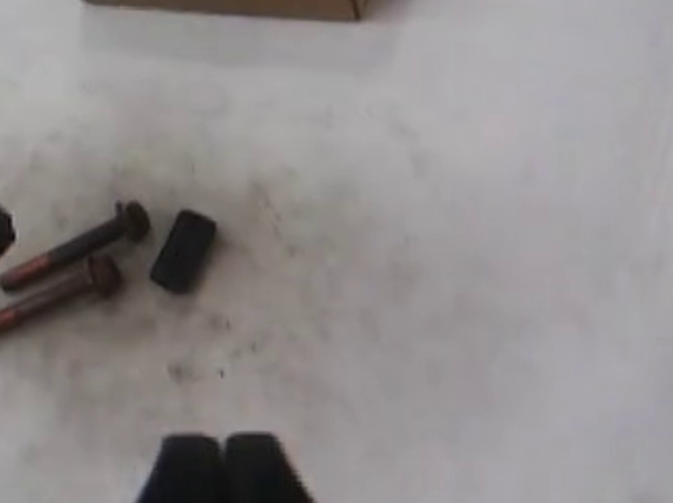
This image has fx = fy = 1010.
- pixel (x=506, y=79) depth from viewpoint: 45cm.
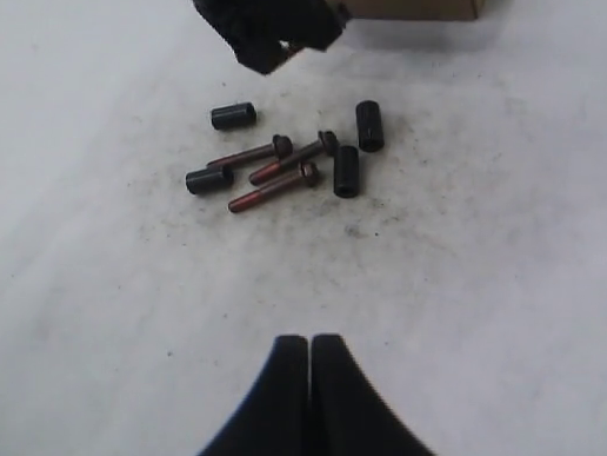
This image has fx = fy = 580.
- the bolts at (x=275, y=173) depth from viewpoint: 44cm.
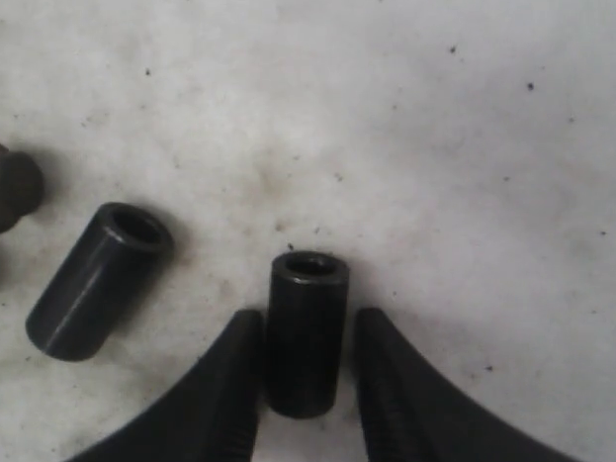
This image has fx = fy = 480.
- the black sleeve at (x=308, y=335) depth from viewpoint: 11cm.
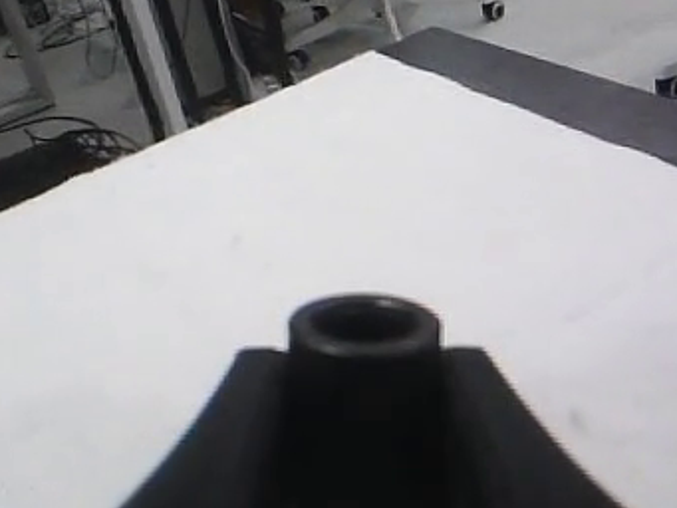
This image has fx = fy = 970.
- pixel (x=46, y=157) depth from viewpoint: 218cm.
